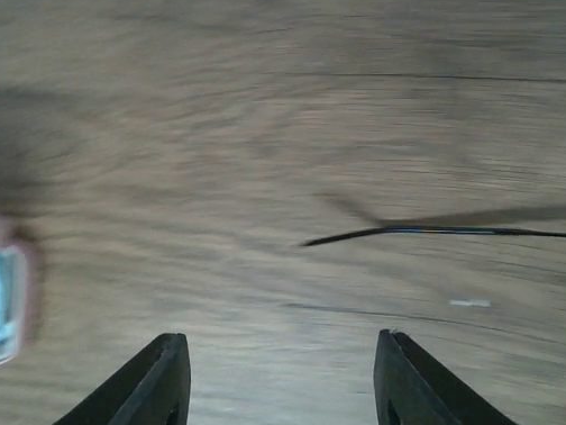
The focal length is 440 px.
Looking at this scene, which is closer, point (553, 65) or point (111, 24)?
point (553, 65)

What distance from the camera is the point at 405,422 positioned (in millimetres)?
77

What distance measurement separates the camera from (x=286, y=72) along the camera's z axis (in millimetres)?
209

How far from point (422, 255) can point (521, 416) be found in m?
0.085

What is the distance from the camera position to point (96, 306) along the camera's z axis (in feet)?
0.789

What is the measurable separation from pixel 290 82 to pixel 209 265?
0.328 ft

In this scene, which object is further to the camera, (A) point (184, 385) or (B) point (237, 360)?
(B) point (237, 360)

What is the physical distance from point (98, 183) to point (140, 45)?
7.7 centimetres

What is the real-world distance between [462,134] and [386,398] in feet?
0.474

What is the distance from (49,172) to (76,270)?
0.185 feet

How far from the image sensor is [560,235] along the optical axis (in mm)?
192

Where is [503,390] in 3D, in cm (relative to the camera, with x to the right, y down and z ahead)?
(10.1, 8.1, 20.2)

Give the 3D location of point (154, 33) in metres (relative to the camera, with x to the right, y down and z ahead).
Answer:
(-0.066, -0.092, 0.221)

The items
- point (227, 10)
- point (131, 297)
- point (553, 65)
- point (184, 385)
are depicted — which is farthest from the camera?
point (131, 297)

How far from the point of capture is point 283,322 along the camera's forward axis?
220 millimetres

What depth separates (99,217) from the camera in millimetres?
235

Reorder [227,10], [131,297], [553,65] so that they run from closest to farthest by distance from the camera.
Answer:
[553,65]
[227,10]
[131,297]

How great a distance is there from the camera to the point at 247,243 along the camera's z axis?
220mm

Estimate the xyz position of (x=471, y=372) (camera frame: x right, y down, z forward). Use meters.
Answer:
(0.087, 0.074, 0.205)

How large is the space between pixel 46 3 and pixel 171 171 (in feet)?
0.384

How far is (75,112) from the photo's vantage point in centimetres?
23.3

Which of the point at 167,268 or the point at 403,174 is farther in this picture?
the point at 167,268

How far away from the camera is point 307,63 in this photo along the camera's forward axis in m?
0.207
